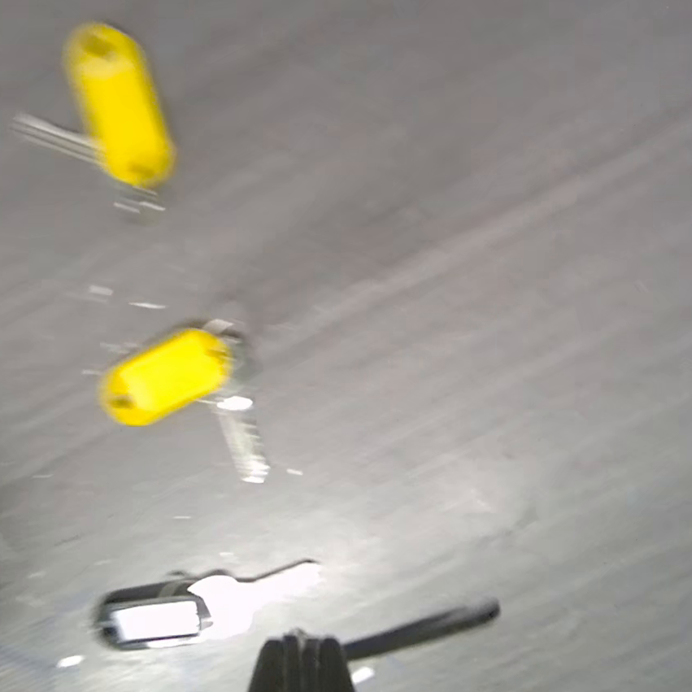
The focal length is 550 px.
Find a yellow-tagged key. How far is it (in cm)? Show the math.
Location: (105, 60)
Opposite edges: (85, 119), (155, 92)
Size in the image = √((155 − 85)² + (119 − 92)²) = 75 px
Actual size ≈ 2.5 cm
Distance from the camera = focal length × actual size ÷ size in the image = 550 × 2.5 ÷ 75 = 18.3 cm
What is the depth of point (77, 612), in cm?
22.5
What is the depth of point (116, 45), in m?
0.184
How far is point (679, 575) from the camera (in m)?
0.219
